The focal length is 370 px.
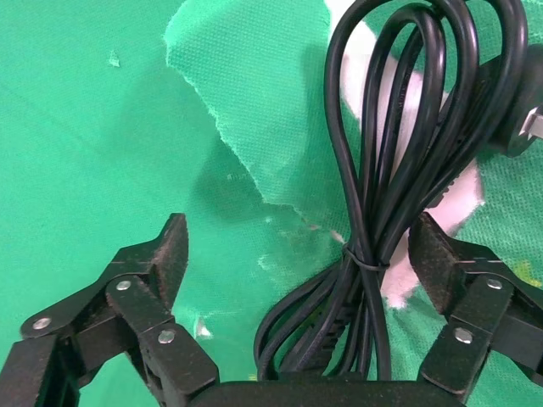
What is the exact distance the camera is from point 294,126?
15.7 centimetres

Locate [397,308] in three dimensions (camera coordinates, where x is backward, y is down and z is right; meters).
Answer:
(-0.172, 0.050, 0.060)

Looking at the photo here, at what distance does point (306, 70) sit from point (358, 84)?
0.022 meters

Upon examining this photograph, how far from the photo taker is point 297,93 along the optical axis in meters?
0.153

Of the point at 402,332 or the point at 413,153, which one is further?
the point at 402,332

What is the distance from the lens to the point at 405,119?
14.3 cm

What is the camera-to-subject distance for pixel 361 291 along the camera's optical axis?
0.152m

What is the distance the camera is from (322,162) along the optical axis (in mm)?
163

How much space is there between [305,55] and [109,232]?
167mm

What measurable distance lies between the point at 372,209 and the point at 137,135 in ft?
0.460

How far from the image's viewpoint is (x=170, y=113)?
20.0cm

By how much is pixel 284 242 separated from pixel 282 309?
0.034m

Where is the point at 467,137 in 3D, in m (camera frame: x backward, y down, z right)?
(-0.119, -0.021, 0.064)

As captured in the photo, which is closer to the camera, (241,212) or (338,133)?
(338,133)

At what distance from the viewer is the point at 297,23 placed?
0.479 feet

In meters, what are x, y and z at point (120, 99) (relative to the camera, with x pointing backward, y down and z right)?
(-0.209, -0.058, -0.085)

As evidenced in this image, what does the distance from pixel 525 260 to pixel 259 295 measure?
5.03 inches

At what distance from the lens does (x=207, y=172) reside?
20.1 cm

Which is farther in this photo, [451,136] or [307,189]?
[307,189]

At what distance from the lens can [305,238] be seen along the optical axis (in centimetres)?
18.6

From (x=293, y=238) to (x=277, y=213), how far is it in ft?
0.050
